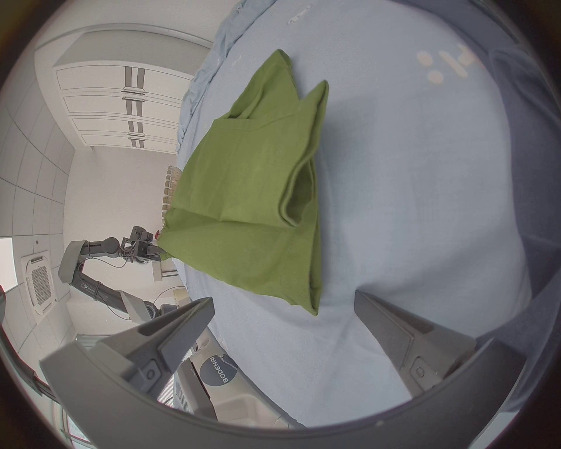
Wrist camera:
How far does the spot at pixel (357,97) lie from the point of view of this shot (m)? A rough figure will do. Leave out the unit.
0.07
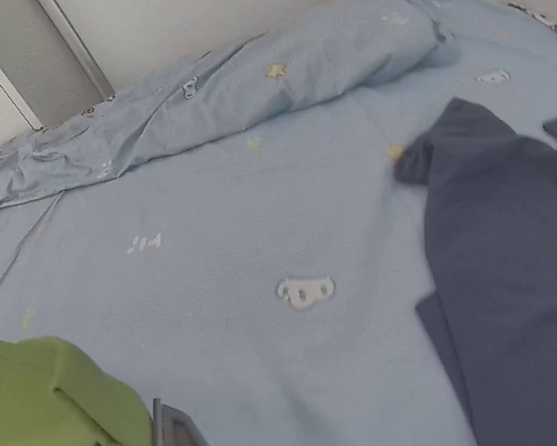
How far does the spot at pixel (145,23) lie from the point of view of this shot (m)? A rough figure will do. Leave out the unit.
1.35
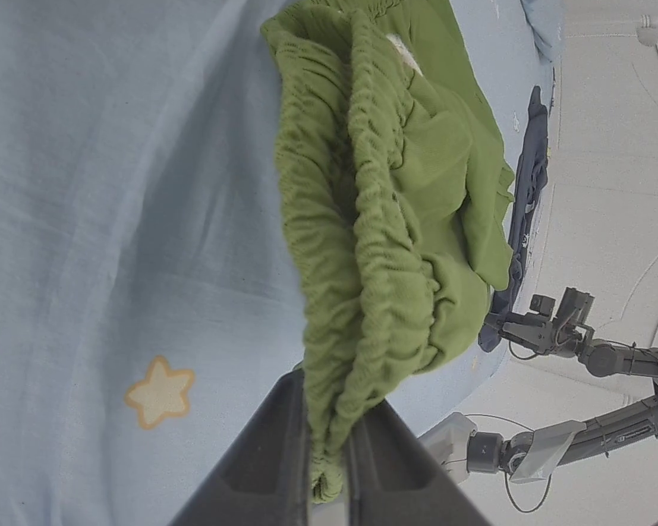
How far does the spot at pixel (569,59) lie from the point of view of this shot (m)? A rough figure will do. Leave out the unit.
0.86
